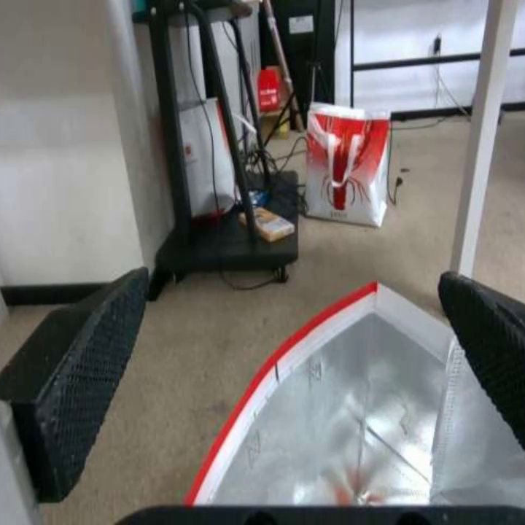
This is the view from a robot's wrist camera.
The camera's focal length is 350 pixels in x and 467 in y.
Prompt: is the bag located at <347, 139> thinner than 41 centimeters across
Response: Yes

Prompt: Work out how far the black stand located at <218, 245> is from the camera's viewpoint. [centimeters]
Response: 102.6 centimeters

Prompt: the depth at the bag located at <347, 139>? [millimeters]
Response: 1162 millimeters

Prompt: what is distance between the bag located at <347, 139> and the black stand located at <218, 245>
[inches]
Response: 20.0 inches

